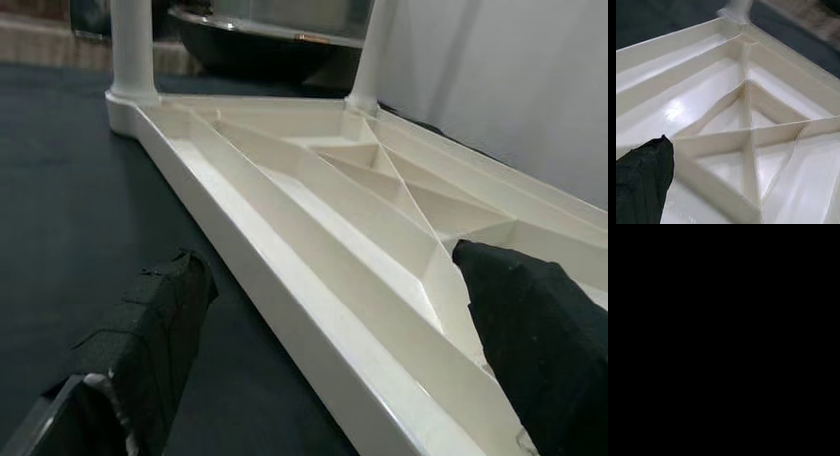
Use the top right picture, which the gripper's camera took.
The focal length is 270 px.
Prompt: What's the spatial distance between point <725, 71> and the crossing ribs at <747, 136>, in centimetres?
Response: 12.4

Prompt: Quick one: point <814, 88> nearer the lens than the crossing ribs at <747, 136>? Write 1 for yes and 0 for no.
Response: 0

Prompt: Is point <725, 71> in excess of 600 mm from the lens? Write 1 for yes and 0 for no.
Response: 0

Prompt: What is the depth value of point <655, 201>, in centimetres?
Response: 8.6

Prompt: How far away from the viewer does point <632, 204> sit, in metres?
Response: 0.070

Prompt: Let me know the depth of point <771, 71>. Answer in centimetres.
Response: 36.7

